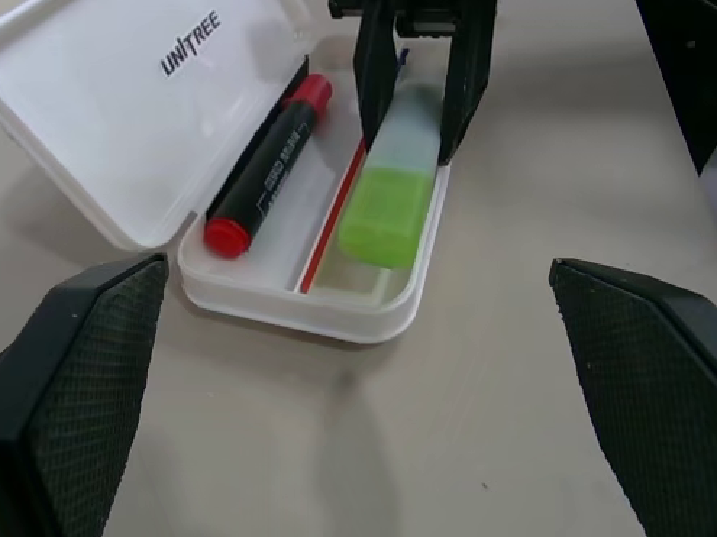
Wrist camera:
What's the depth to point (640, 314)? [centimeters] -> About 8.0 centimeters
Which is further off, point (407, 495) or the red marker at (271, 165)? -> The red marker at (271, 165)
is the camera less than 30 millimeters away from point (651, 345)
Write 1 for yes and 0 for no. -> 0
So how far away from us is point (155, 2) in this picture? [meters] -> About 0.203 meters
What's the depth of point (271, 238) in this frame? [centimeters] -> About 22.0 centimeters
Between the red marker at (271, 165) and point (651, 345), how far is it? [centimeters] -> About 16.2 centimeters
